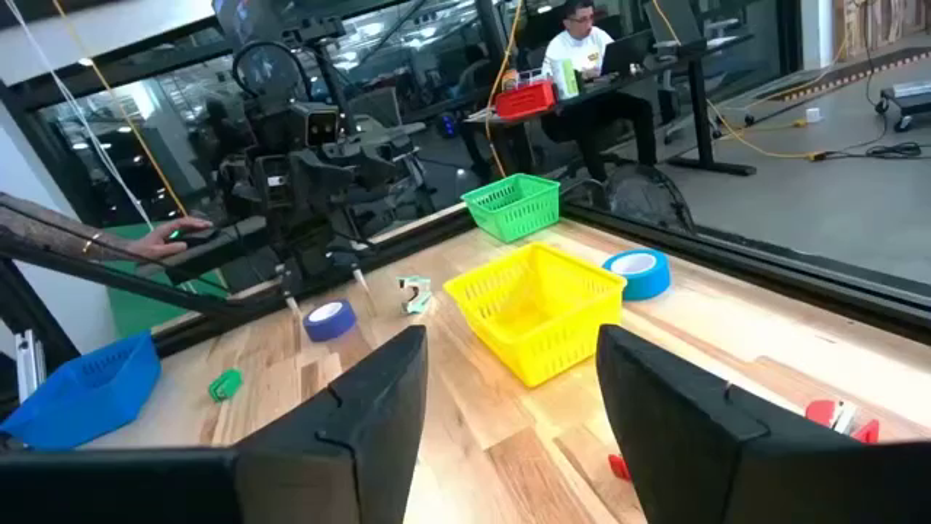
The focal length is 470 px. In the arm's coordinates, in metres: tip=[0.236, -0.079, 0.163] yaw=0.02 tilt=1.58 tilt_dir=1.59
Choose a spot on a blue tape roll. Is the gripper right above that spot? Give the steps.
Blue tape roll: at (642, 264)
Going straight down, the gripper lands: below the image
Offset right in the image ≈ 0.117 m
Offset up in the image ≈ 0.346 m
Image right, in the arm's axes = (cos(yaw), sin(yaw)) = (cos(0.02), sin(0.02)) = (1.000, 0.020)
Image up, in the arm's axes = (-sin(yaw), cos(yaw)) = (-0.020, 1.000)
Move = offset right × image right + offset up × image up = 0.117 × (1.000, 0.020) + 0.346 × (-0.020, 1.000) = (0.110, 0.348) m
New position = tip + move = (0.236, -0.079) + (0.110, 0.348) = (0.346, 0.269) m
Length of the move = √(0.110² + 0.348²) = 0.365 m
Lined up (within 0.02 m)? 0.365 ≥ 0.02, so no
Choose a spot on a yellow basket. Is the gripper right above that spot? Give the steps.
Yellow basket: at (538, 299)
Going straight down, the gripper lands: below the image
Offset right in the image ≈ 0.009 m
Offset up in the image ≈ 0.356 m
Image right, in the arm's axes = (cos(yaw), sin(yaw)) = (cos(0.02), sin(0.02)) = (1.000, 0.020)
Image up, in the arm's axes = (-sin(yaw), cos(yaw)) = (-0.020, 1.000)
Move = offset right × image right + offset up × image up = 0.009 × (1.000, 0.020) + 0.356 × (-0.020, 1.000) = (0.002, 0.356) m
New position = tip + move = (0.236, -0.079) + (0.002, 0.356) = (0.238, 0.277) m
Length of the move = √(0.002² + 0.356²) = 0.356 m
Lined up (within 0.02 m)? 0.356 ≥ 0.02, so no
